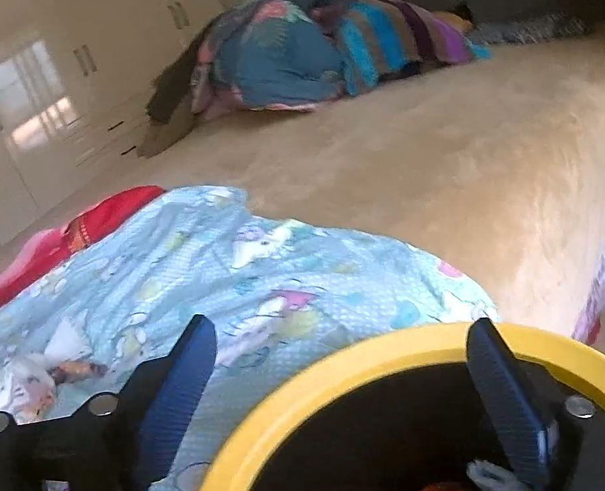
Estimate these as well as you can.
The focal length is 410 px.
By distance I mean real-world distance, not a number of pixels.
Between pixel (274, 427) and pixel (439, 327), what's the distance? 12.5 cm
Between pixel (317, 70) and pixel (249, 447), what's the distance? 104.2 cm
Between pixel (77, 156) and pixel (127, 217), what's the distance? 220.7 cm
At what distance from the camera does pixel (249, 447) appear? 23.3 cm
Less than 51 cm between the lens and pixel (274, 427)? yes
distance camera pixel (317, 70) 106.8 cm
